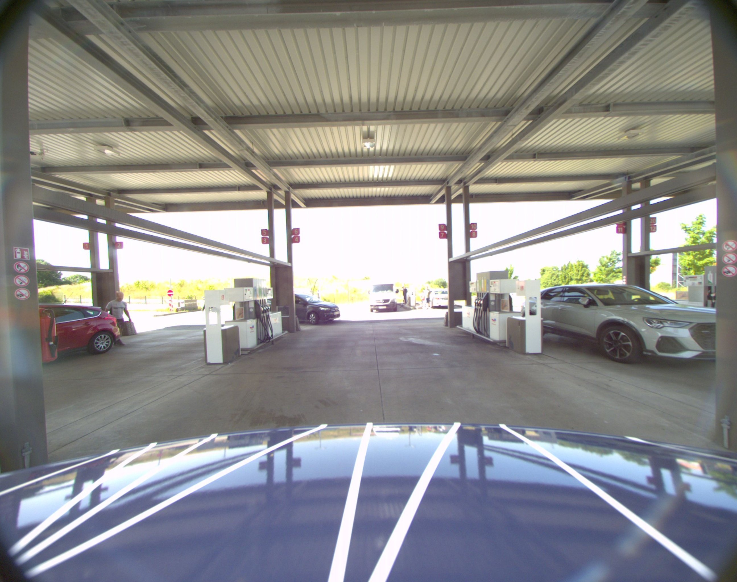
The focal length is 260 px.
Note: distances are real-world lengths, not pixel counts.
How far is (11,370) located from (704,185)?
628 centimetres

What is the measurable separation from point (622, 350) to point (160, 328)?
18114 mm

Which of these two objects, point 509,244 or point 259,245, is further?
point 259,245

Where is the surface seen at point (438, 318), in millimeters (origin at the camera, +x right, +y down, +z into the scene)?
(3809, 1359, 14411)

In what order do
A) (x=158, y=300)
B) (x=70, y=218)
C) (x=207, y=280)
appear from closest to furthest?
1. (x=70, y=218)
2. (x=158, y=300)
3. (x=207, y=280)

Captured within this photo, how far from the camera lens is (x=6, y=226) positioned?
7.08 ft

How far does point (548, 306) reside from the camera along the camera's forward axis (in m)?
6.94

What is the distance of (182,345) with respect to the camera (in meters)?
8.91

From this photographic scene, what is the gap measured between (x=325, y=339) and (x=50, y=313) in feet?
23.1

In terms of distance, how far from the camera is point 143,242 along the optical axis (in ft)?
12.0

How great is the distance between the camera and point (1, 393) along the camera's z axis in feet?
6.94

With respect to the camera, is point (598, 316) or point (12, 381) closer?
point (12, 381)

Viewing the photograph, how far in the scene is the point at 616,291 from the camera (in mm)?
5933

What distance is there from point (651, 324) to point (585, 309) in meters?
1.16

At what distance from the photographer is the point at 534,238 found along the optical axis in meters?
4.79

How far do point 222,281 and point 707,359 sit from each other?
61253mm

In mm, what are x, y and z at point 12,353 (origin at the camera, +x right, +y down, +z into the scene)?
(-3019, 498, 2186)

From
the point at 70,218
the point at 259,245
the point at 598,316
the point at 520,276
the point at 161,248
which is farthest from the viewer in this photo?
the point at 520,276

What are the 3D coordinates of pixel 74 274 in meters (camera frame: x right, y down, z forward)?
(-10.05, -0.68, 8.80)

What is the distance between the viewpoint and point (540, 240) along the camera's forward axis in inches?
182

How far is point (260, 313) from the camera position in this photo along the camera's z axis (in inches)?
292

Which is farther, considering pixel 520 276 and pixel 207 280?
pixel 207 280

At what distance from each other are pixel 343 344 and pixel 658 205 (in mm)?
7238
